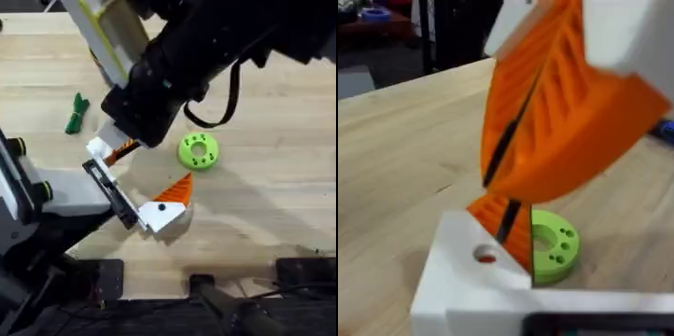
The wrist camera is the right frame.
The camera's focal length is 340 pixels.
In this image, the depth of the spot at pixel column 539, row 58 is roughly 0.149 m.
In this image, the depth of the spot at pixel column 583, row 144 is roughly 0.112 m.
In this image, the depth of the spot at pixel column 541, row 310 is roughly 0.067 m.
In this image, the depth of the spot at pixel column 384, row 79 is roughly 2.475 m.
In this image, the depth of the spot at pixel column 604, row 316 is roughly 0.063 m.
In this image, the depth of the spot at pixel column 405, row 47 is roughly 3.063 m.
